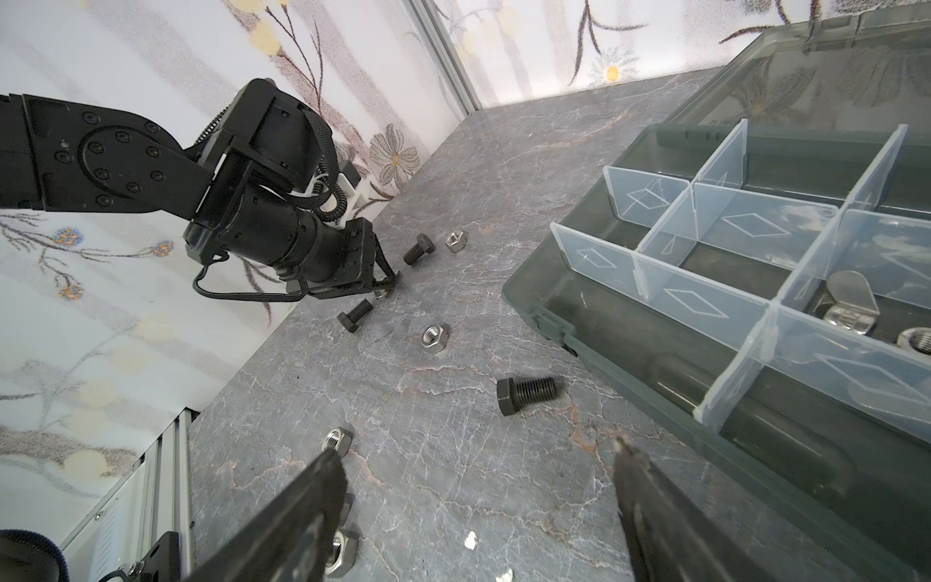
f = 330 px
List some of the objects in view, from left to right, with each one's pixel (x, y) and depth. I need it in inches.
1. silver hex nut: [339, 439], 11.9 in
2. black hex bolt: [424, 244], 16.6 in
3. silver hex nut: [435, 338], 12.6 in
4. silver hex nut: [457, 240], 15.8 in
5. black hex bolt: [512, 396], 9.2 in
6. clear plastic divider: [637, 197], 10.5 in
7. clear plastic divider: [726, 315], 7.0 in
8. clear plastic divider: [726, 167], 9.2 in

